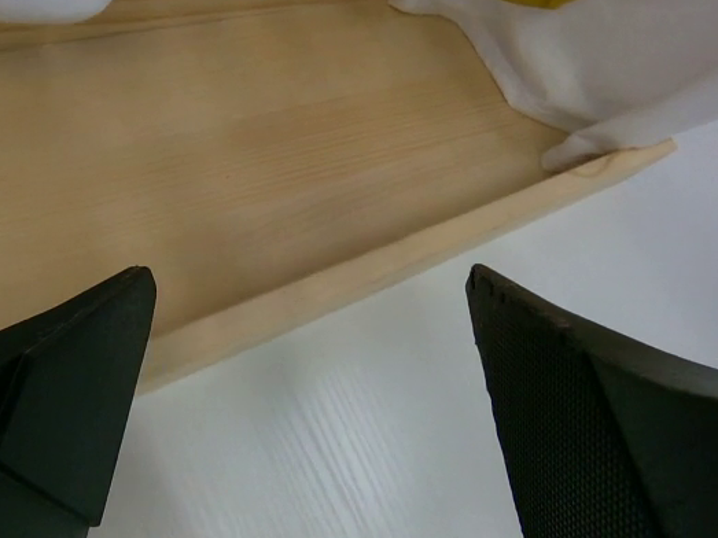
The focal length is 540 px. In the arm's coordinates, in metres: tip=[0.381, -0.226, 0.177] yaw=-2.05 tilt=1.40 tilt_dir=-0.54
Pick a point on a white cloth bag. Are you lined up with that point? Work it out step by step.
White cloth bag: at (625, 66)
Going straight down, the gripper lands at: (215, 390)
Gap right in the image ≈ 0.258 m
Gap up in the image ≈ 0.220 m
Image right, in the arm's axes = (cos(yaw), sin(yaw)) = (cos(-2.05), sin(-2.05)) = (-0.461, -0.887)
Image up, in the arm's axes = (-sin(yaw), cos(yaw)) = (0.887, -0.461)
Move = gap right × image right + gap up × image up = 0.258 × (-0.461, -0.887) + 0.220 × (0.887, -0.461) = (0.076, -0.330) m
Goal = tip + move = (0.381, -0.226) + (0.076, -0.330) = (0.457, -0.556) m
Length of the move = √(0.076² + (-0.330)²) = 0.339 m
Lined up (within 0.02 m)? 0.339 ≥ 0.02, so no
